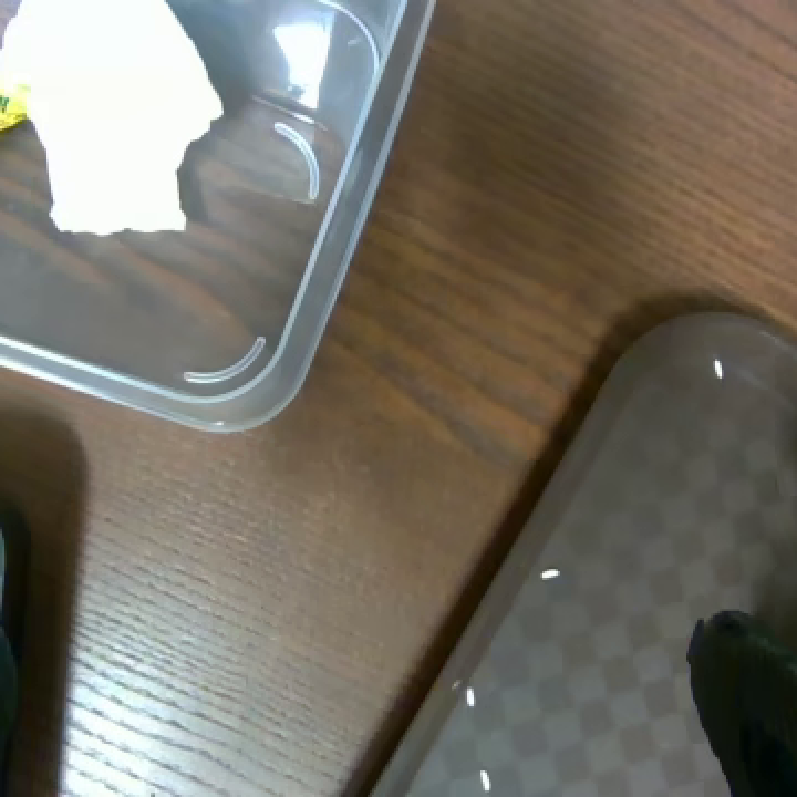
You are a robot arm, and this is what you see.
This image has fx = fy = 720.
shift to point the gripper at the white napkin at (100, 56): left 7.8 cm, then up 7.0 cm
camera range to the white napkin: 22.1 cm
